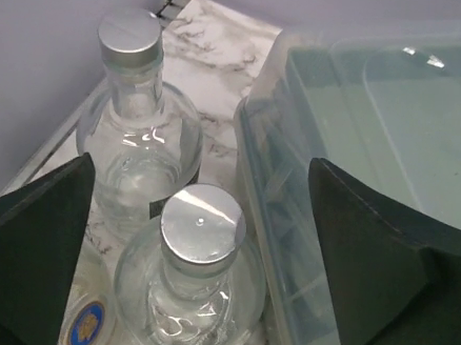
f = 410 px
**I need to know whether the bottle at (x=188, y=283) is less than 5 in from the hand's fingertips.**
yes

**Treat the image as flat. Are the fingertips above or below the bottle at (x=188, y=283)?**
above

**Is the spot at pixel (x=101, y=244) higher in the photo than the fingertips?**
no

